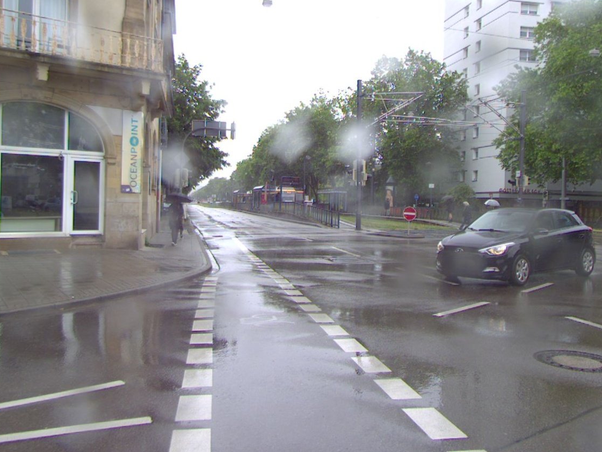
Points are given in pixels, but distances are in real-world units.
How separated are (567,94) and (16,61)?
146 feet

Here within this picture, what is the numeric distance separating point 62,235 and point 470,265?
10.0 meters

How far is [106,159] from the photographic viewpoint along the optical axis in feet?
46.3

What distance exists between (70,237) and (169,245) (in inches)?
131

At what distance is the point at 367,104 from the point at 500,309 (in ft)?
213

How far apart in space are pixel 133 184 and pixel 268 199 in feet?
136

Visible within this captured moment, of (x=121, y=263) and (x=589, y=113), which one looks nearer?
(x=121, y=263)

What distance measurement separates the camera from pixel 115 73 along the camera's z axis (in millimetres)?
13667

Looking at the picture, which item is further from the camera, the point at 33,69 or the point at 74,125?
the point at 74,125

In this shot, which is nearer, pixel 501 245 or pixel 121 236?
pixel 501 245

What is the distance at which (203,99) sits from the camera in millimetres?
43828

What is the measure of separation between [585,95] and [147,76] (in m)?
43.9

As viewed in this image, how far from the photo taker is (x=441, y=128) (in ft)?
239

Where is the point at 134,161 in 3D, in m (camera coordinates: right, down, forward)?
(-4.70, -1.74, 14.61)

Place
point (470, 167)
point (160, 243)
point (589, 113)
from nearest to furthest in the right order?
point (160, 243)
point (589, 113)
point (470, 167)

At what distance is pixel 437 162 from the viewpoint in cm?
7239

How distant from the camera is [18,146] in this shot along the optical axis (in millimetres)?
12988

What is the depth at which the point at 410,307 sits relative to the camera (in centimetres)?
2423

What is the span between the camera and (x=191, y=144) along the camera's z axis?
139 ft

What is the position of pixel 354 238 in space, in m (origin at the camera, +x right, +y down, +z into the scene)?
(2.47, 0.55, 24.85)

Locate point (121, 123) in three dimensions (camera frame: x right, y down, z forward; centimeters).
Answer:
(-499, -272, 1429)

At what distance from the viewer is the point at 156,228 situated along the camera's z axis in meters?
23.4

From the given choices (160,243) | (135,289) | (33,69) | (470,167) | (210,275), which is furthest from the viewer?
(470,167)
